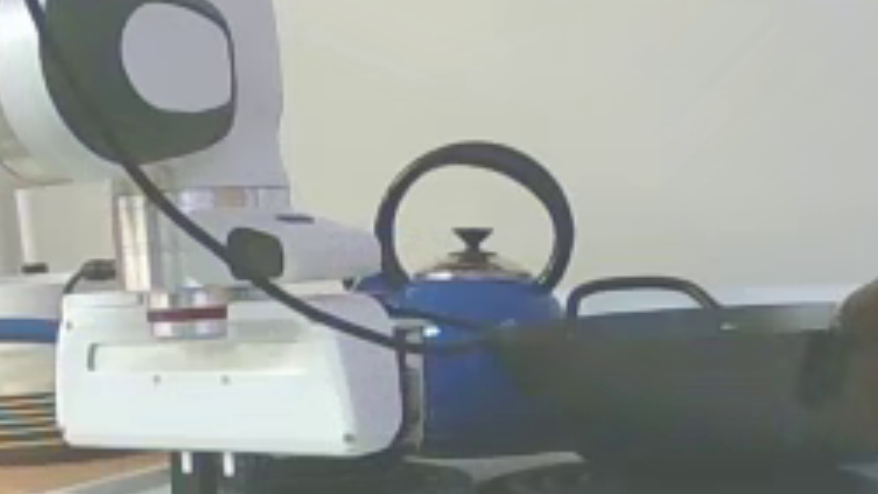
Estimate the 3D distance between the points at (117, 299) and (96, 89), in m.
0.177
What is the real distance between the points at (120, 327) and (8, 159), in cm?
13.4
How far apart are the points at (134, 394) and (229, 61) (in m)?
0.178
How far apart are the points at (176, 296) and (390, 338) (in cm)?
10.3
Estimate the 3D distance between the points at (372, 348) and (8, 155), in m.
0.176
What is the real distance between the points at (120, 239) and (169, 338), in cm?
5.5
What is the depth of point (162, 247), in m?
0.639
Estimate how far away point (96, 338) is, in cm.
70.5
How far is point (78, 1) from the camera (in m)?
0.546
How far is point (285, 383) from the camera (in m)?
0.639
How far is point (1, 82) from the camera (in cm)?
55.3
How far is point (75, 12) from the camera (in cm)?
54.5
